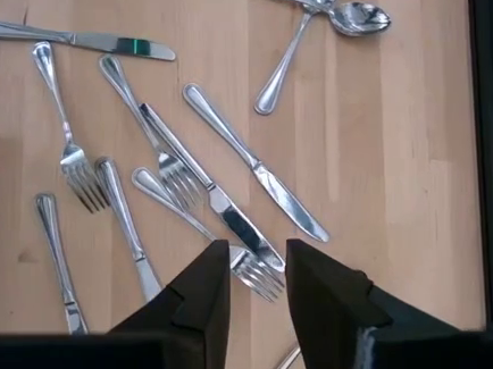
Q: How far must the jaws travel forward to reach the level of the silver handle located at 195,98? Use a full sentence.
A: In the pointing direction, the distance still to close between the jaws and the silver handle located at 195,98 is 0.303 m.
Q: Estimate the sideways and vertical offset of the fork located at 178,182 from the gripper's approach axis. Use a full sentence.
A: The sideways and vertical offset from the gripper's axis to the fork located at 178,182 is 0.055 m left and 0.063 m down.
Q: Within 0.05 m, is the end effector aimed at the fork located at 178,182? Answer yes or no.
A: No
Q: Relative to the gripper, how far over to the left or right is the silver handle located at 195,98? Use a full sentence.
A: In the left-right direction, the silver handle located at 195,98 is displaced from the claw by 0.038 m left.
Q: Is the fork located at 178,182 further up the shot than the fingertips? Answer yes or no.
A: Yes.
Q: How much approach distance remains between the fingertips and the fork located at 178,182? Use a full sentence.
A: Ignoring sideways offset, the fork located at 178,182 is ahead of the fingertips along the tool axis by 0.268 m.
